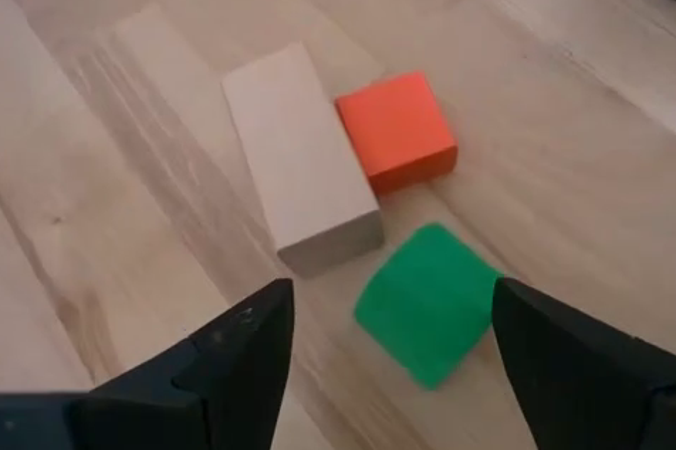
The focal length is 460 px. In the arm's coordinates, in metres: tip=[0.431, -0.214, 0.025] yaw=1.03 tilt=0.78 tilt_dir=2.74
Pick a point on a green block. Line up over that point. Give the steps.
Green block: at (426, 305)
Going straight down, the gripper lands at: (392, 312)
Error right in the image ≈ 0.008 m
Error up in the image ≈ 0.001 m
Image right, in the arm's axes = (cos(yaw), sin(yaw)) = (cos(1.03), sin(1.03)) = (0.515, 0.857)
Image up, in the arm's axes = (-sin(yaw), cos(yaw)) = (-0.857, 0.515)
Move = error right × image right + error up × image up = 0.008 × (0.515, 0.857) + 0.001 × (-0.857, 0.515) = (0.003, 0.007) m
New position = tip + move = (0.431, -0.214) + (0.003, 0.007) = (0.434, -0.207) m
Length of the move = √(0.003² + 0.007²) = 0.008 m
Already lined up (within 0.02 m)? 0.008 < 0.02, so yes
